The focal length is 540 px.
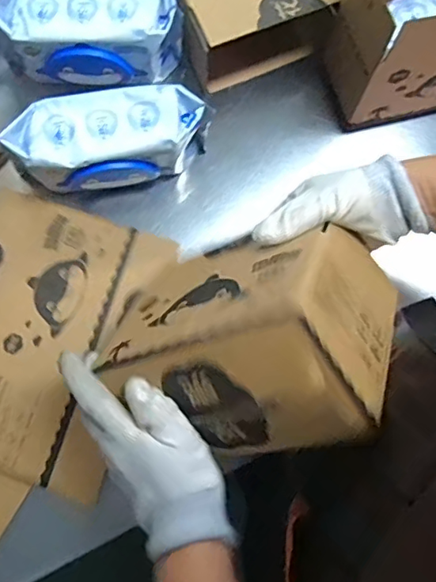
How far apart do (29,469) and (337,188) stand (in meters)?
0.399

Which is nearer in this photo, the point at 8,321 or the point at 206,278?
the point at 206,278

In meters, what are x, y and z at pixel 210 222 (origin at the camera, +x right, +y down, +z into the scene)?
(-0.009, -0.078, 0.617)

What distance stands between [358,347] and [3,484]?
0.389m

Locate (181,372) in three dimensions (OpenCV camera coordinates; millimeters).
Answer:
(-27, 57, 393)

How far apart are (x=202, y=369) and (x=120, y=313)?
213 millimetres

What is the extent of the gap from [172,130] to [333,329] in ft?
0.853

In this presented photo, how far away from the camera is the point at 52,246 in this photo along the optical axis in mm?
583

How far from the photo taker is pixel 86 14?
0.530 meters

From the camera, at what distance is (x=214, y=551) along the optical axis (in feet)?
1.245

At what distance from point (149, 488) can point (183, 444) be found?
3.9 centimetres

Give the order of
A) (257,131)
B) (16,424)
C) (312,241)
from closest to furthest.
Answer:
(312,241) → (16,424) → (257,131)

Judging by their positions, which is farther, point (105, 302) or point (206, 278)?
point (105, 302)

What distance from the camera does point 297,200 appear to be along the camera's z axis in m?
0.446

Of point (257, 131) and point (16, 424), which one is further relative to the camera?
point (257, 131)

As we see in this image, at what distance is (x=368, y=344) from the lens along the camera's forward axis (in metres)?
0.406

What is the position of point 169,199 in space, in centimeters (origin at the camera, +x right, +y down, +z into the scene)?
(-5.6, -10.7, 62.4)

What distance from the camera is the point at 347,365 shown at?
36.4cm

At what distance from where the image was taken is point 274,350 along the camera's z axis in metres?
0.355

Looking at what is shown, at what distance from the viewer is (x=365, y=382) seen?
1.230 feet

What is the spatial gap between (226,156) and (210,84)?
0.090 meters

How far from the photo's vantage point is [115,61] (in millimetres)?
557

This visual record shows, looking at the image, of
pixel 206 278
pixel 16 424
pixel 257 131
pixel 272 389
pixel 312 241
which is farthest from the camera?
pixel 257 131
